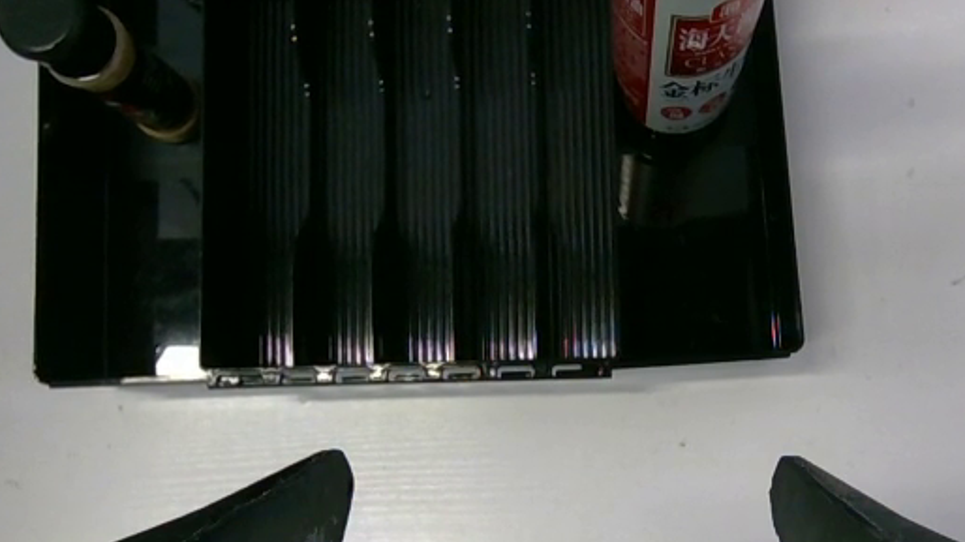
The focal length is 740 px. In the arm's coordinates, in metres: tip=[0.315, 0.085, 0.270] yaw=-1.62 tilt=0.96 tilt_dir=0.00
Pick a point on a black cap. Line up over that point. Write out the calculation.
Black cap: pixel (49, 25)
Where the gripper would land: (613, 451)
Gap right in the picture ≈ -0.238 m
Gap up in the picture ≈ 0.183 m
Picture right, in the arm's axes = (cos(yaw), sin(yaw)) = (cos(-1.62), sin(-1.62)) = (-0.049, -0.999)
Picture up, in the arm's axes = (-sin(yaw), cos(yaw)) = (0.999, -0.049)
Move = gap right × picture right + gap up × picture up = -0.238 × (-0.049, -0.999) + 0.183 × (0.999, -0.049) = (0.194, 0.229) m
New position = tip + move = (0.315, 0.085) + (0.194, 0.229) = (0.509, 0.314) m
Length of the move = √(0.194² + 0.229²) = 0.300 m
Lined up already (within 0.02 m)? 0.300 ≥ 0.02, so no
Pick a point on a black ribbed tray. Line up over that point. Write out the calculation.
Black ribbed tray: pixel (438, 203)
Where the gripper would land: (613, 451)
Gap right in the picture ≈ -0.098 m
Gap up in the picture ≈ 0.137 m
Picture right, in the arm's axes = (cos(yaw), sin(yaw)) = (cos(-1.62), sin(-1.62)) = (-0.049, -0.999)
Picture up, in the arm's axes = (-sin(yaw), cos(yaw)) = (0.999, -0.049)
Move = gap right × picture right + gap up × picture up = -0.098 × (-0.049, -0.999) + 0.137 × (0.999, -0.049) = (0.142, 0.091) m
New position = tip + move = (0.315, 0.085) + (0.142, 0.091) = (0.457, 0.176) m
Length of the move = √(0.142² + 0.091²) = 0.169 m
Lined up already (within 0.02 m)? 0.169 ≥ 0.02, so no
